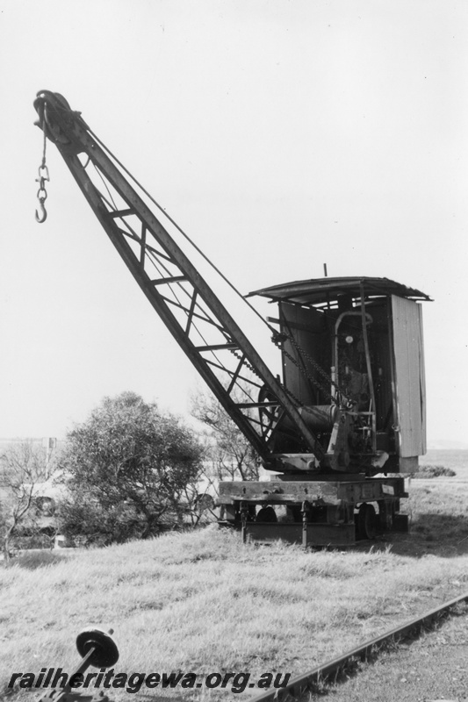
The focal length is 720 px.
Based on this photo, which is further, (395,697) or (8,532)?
(8,532)

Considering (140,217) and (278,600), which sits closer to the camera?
(278,600)

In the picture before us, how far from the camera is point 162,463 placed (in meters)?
15.4

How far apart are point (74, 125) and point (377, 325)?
596 centimetres

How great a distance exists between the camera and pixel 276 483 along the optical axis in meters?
10.3

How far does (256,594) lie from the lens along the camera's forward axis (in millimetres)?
6840

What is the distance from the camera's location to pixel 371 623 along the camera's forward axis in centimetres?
612

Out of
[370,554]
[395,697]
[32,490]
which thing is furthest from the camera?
[32,490]

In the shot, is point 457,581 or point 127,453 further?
point 127,453

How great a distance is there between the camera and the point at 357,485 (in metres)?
10.4

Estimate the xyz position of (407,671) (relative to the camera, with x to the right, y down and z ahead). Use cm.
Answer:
(117, 215, 483)

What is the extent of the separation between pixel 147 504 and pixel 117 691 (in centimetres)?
1118

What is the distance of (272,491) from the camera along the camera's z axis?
10.2 metres

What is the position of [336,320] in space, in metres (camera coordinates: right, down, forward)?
(1.69, -0.50, 11.87)

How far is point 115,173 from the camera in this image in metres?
9.02

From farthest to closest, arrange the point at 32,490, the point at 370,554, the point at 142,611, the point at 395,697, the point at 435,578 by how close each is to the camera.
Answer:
the point at 32,490
the point at 370,554
the point at 435,578
the point at 142,611
the point at 395,697

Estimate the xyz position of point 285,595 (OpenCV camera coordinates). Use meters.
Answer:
(0.49, 2.32, 6.83)

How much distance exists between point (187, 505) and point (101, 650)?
39.8ft

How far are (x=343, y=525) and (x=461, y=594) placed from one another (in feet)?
9.36

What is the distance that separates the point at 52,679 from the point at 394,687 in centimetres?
209

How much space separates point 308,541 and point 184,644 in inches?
209

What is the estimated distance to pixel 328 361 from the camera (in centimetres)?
1238

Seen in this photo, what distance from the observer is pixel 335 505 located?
9.81 metres
